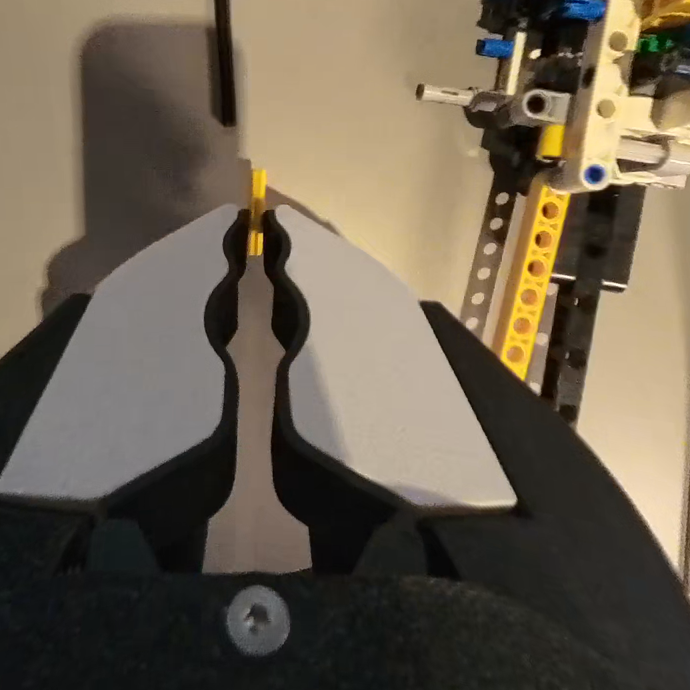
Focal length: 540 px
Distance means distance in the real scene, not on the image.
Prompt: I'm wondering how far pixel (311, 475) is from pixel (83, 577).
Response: 30 mm.

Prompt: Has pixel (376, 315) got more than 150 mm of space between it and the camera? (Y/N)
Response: N.

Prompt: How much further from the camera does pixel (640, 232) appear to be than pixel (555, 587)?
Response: 117 mm.

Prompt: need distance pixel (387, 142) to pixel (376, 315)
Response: 88 mm.

